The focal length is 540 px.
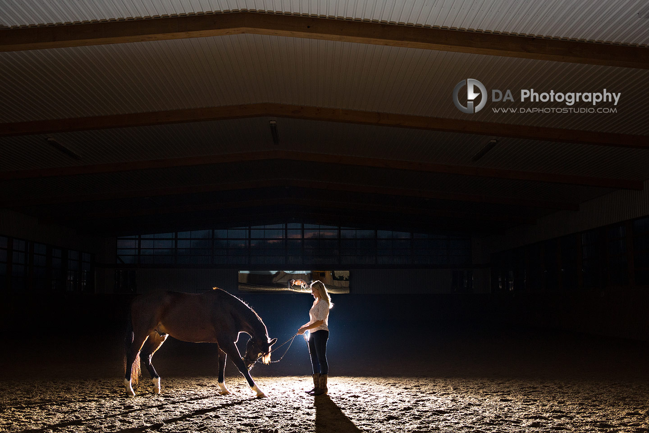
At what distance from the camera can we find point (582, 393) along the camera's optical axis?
719cm

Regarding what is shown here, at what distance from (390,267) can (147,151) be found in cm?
1732

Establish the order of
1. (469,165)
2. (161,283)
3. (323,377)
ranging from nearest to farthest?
(323,377), (469,165), (161,283)

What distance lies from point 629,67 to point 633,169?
22.9ft

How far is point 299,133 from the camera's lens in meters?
14.2

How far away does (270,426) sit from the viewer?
5.46 m

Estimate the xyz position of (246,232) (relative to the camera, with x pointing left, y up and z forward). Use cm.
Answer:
(421, -86, 2922)

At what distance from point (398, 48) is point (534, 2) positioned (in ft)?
7.67

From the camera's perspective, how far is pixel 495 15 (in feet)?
25.2

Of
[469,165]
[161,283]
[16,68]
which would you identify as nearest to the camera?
[16,68]

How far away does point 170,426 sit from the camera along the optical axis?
5.46m

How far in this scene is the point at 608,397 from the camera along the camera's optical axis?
6953mm

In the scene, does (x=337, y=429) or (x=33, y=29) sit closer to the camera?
(x=337, y=429)

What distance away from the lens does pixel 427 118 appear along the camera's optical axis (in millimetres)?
11727

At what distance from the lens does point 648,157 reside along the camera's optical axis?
1341cm

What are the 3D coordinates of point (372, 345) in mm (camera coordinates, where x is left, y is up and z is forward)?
(-1238, -3361, 14109)

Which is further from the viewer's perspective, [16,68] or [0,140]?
[0,140]

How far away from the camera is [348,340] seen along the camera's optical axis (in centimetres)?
1579

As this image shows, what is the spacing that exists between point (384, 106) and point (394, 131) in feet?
6.04

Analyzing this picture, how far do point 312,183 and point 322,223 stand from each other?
9.16 metres

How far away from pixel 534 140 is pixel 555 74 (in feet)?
10.0

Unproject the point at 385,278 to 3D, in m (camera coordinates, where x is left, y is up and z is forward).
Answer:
(-3.26, -3.33, 29.16)

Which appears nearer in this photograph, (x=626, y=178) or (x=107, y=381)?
(x=107, y=381)
